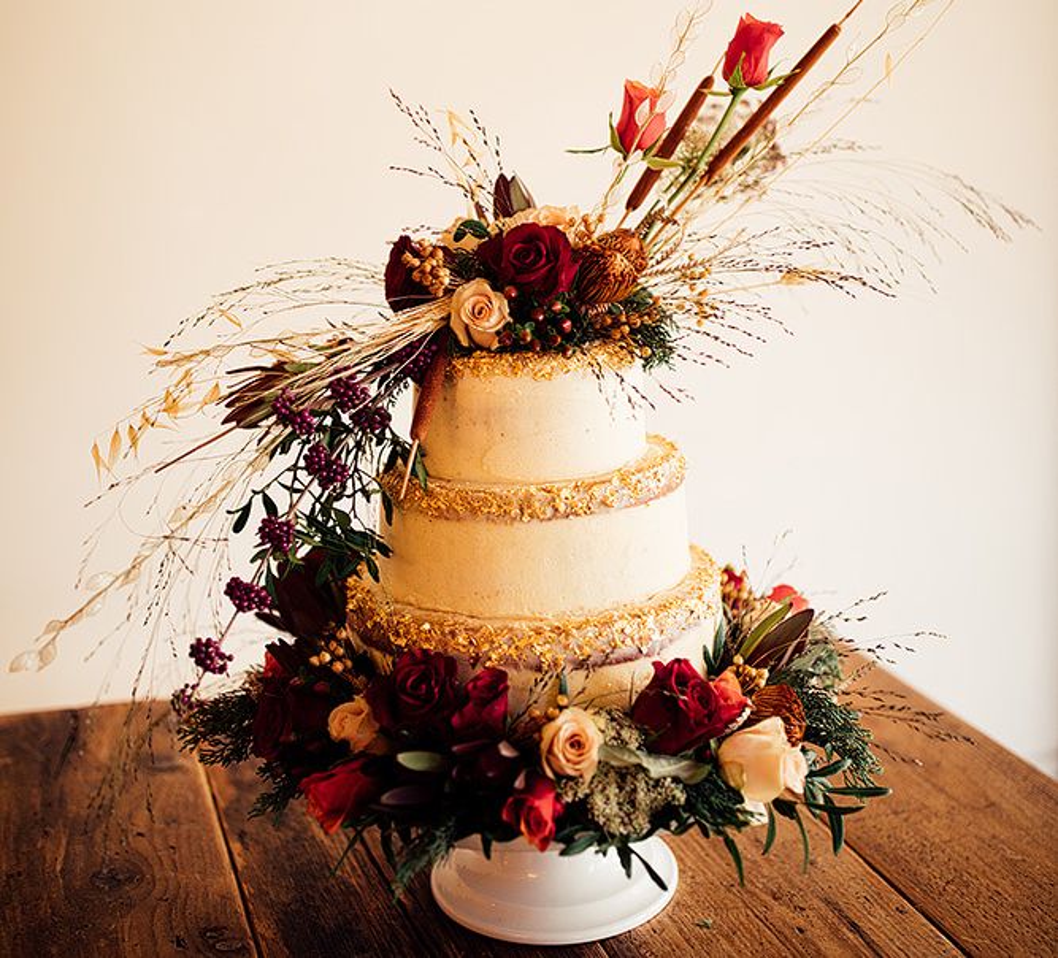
- In the real world, how wide is the dried seed pod at (609, 268) in metres?
- Approx. 0.06 meters
- Do you know how wide the pine sprig at (221, 728) is in metres?
- Approx. 0.05 meters
- Let's figure out how wide the three-tier wedding cake at (543, 533) is. Give it in metres.
- Approx. 0.23 meters
- Along whichever side is longest, how long is the bottom cake tier at (554, 641) in metres?
- Approx. 0.24 meters
- From this vantage point, how far off is the white cake stand at (551, 890) in metres?
- Approx. 1.34 meters
- What's the range from the camera to the pine sprig at (221, 728) in metres?
- Approx. 1.41 meters
- For this image, determine the depth of the dried seed pod at (609, 268). Give it in metres.
- Approx. 1.27 meters
